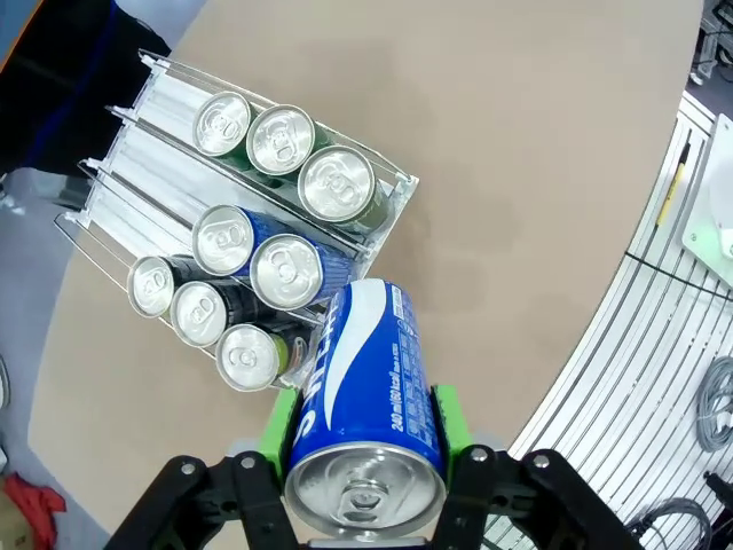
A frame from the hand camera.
In this image, the depth of pixel (470,504) is roughly 3.3 inches.
Of pixel (493,86) and pixel (315,258), the one farther from the camera is pixel (493,86).
The camera's distance to pixel (349,462) comes out to 4.2 inches.
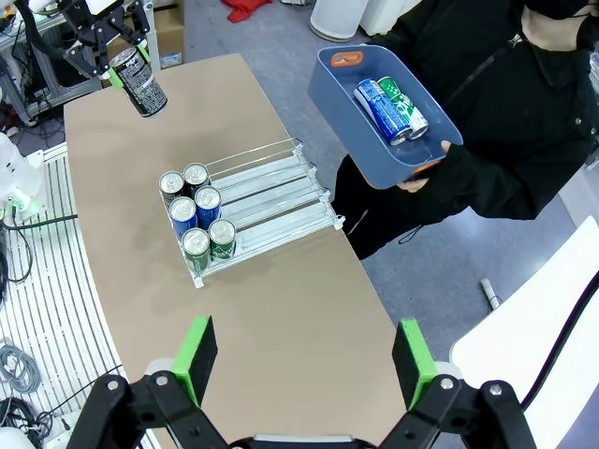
In this image, the depth of the green can at (404,105) is roughly 23.6 inches.
Of pixel (337,158) and the blue can at (379,107), the one farther from the camera is pixel (337,158).
The camera's distance to pixel (552,269) comes out to 37.9 inches.
